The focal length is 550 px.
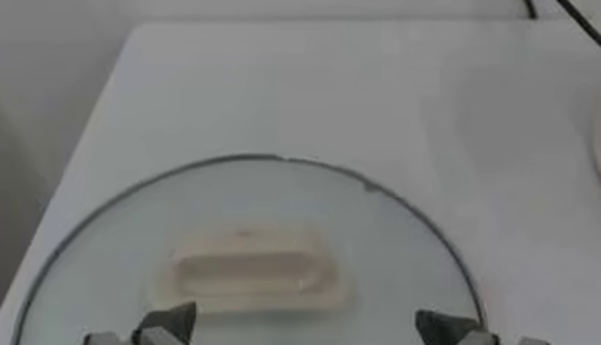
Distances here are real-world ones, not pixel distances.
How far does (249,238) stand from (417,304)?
0.117 m

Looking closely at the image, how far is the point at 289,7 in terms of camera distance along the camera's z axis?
23.86 inches

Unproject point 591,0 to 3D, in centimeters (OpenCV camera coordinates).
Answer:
(31.8, -18.7, 61.0)

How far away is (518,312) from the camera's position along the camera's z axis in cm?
34.3

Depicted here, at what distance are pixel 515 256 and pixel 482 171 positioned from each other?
84mm

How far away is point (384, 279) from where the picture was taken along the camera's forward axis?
0.352m

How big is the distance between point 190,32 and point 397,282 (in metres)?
0.377

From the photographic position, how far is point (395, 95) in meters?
0.510

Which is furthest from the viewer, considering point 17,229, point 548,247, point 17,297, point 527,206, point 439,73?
point 17,229

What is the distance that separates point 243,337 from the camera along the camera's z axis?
1.047 feet

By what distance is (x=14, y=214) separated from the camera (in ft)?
2.616

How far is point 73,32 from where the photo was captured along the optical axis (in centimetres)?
61.7

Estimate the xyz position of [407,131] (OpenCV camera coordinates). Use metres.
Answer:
(0.091, -0.034, 0.472)

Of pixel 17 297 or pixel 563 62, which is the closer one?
pixel 17 297

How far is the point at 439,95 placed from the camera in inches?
20.09

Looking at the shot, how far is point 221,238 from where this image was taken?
0.979 ft

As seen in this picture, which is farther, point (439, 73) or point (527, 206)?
point (439, 73)

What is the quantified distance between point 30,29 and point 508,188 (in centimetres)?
53.4

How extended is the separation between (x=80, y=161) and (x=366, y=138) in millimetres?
236

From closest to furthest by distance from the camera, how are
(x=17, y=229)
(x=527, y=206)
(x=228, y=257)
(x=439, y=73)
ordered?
(x=228, y=257) → (x=527, y=206) → (x=439, y=73) → (x=17, y=229)

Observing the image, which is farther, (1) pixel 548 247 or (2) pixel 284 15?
(2) pixel 284 15

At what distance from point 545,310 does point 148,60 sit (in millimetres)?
421

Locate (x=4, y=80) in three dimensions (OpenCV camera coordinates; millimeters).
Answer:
(-363, -112, 653)
